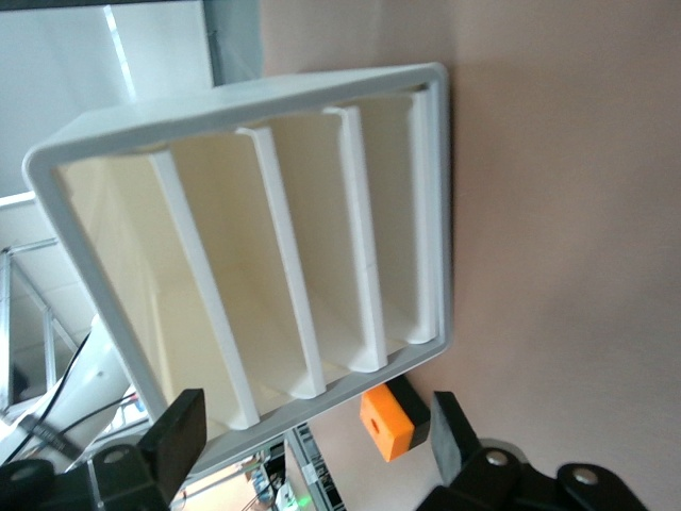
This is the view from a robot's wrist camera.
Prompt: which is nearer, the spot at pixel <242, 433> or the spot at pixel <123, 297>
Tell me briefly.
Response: The spot at pixel <123, 297>, it seems.

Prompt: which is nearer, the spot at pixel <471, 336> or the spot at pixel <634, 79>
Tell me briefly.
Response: The spot at pixel <634, 79>, it seems.

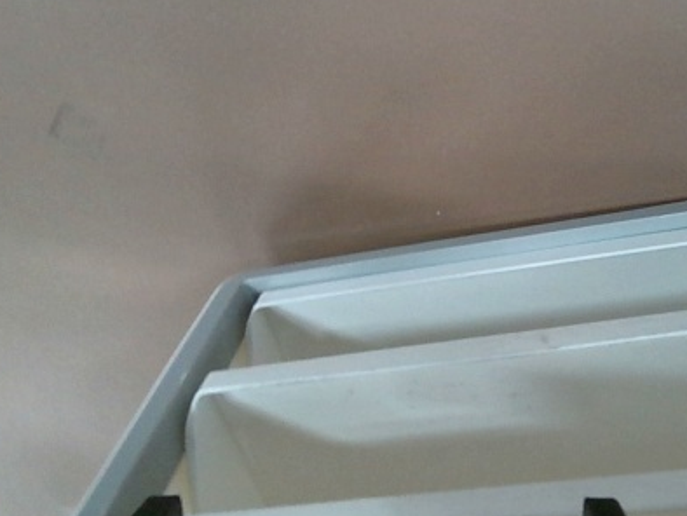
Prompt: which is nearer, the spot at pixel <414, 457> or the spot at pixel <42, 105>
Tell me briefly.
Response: The spot at pixel <414, 457>, it seems.

